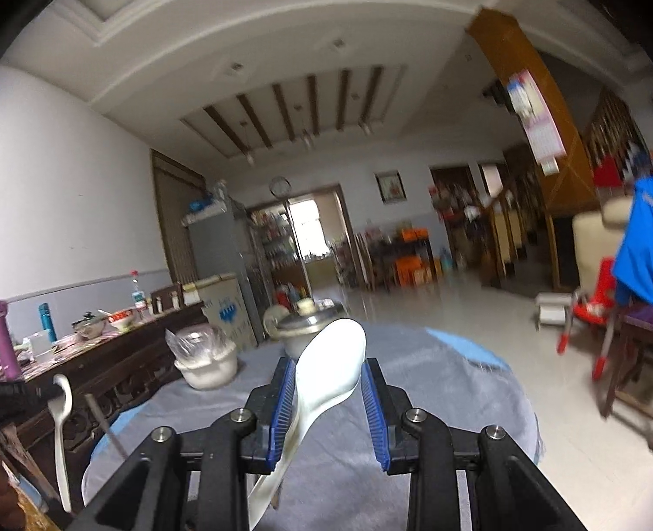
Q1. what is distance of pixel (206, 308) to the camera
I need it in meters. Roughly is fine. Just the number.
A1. 1.9

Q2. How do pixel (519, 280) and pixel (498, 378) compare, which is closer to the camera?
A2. pixel (498, 378)

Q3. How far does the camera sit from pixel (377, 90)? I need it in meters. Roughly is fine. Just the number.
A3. 3.0

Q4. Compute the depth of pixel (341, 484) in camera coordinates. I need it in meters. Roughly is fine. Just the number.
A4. 0.2

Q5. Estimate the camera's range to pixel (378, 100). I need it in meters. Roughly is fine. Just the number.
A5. 3.3

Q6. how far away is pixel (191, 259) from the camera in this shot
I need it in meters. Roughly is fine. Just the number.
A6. 3.1

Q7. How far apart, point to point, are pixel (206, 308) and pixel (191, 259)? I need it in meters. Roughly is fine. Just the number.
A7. 1.5

